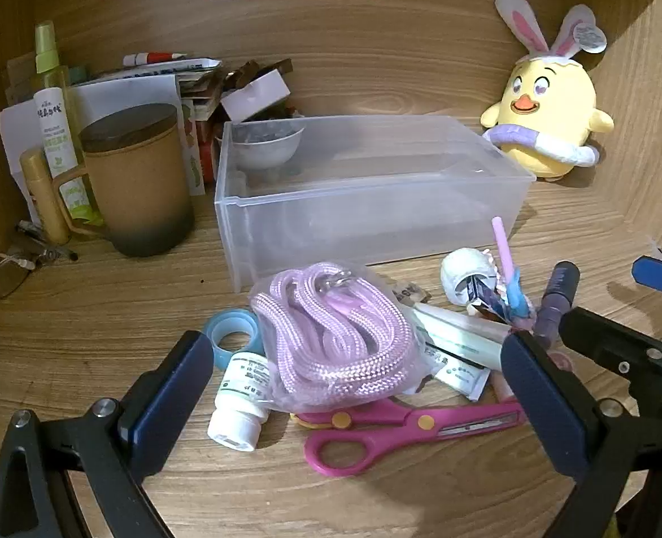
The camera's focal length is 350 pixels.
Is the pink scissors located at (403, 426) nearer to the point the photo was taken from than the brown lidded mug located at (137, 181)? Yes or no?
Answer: yes
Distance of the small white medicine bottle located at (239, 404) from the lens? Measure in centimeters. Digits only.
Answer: 15.9
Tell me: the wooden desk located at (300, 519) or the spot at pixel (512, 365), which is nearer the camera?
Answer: spot at pixel (512, 365)
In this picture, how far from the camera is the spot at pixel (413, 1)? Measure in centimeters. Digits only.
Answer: 34.3
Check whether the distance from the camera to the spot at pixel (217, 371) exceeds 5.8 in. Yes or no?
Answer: yes
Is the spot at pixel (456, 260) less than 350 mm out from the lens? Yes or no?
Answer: yes
